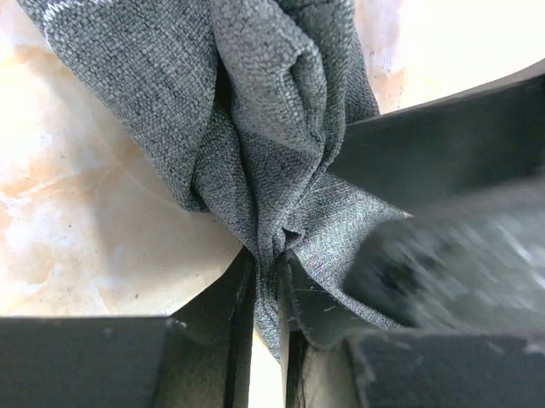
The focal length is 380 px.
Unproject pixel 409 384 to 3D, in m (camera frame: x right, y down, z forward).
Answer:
(0.013, 0.017, 0.037)

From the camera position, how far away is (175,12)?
97 millimetres

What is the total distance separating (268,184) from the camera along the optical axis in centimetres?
11.9

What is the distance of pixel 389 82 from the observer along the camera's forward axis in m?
0.176

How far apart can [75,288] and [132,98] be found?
0.063 m

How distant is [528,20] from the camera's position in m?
0.235

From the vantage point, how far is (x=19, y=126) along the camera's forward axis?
0.098m

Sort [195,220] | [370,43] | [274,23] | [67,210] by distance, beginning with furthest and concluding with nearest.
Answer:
1. [370,43]
2. [195,220]
3. [67,210]
4. [274,23]

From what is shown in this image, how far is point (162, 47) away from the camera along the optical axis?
0.318 ft

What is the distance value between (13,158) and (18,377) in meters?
0.087

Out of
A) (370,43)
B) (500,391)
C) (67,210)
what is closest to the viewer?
(500,391)

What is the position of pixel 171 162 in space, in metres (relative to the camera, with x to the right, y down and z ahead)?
(-0.030, -0.012, 0.112)

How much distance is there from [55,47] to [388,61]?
13.5cm

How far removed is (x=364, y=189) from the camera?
0.129m

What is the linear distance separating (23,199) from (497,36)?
0.250 m

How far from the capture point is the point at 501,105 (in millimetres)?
115

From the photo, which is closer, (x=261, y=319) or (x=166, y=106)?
(x=166, y=106)

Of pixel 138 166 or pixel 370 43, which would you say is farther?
pixel 370 43

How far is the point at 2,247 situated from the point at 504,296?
11.9 centimetres

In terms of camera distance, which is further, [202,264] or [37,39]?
[202,264]

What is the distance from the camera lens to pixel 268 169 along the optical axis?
118 millimetres

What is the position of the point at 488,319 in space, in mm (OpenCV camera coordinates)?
(36, 20, 64)
